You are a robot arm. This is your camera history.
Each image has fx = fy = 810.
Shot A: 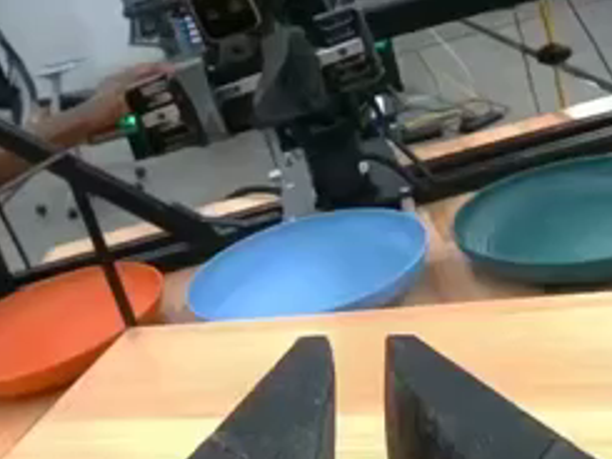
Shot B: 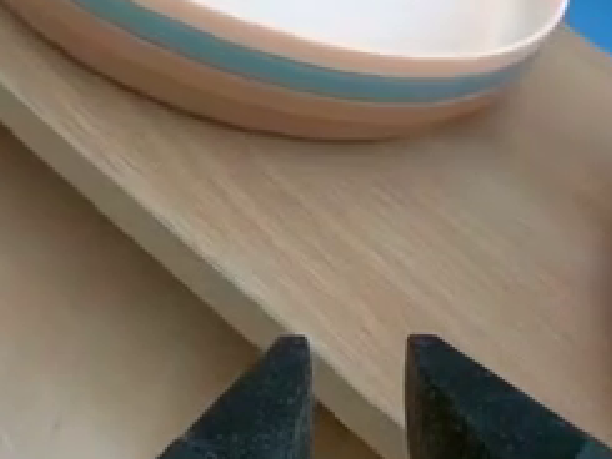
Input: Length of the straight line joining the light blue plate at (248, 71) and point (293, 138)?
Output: Looks like 2.6 centimeters.
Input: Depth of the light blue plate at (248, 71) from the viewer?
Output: The camera is 18.3 centimeters from the light blue plate at (248, 71).
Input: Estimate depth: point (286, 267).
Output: Maybe 17.5 centimeters.
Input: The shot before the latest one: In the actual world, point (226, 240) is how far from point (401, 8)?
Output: About 55.6 centimeters apart.
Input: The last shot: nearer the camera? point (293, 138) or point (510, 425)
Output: Point (510, 425) is the nearer one.
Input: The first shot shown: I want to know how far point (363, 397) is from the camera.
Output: Its depth is about 41.6 centimeters.
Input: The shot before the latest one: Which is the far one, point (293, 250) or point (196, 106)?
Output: It would be point (293, 250).
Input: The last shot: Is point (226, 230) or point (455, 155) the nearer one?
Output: Point (226, 230) is the nearer one.
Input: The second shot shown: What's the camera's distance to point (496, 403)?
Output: It's about 8.3 centimeters away.
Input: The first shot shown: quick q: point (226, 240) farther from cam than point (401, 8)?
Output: No.
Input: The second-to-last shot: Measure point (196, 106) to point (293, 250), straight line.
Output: I get 17.1 centimeters.
